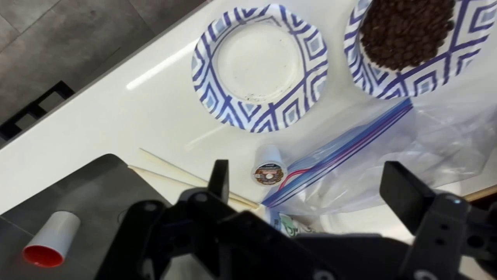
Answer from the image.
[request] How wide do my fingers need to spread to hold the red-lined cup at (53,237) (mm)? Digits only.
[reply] 90
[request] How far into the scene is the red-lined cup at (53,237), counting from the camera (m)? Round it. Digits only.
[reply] 0.69
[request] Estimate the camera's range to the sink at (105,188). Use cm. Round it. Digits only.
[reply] 71
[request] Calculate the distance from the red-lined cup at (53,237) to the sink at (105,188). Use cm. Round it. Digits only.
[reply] 16
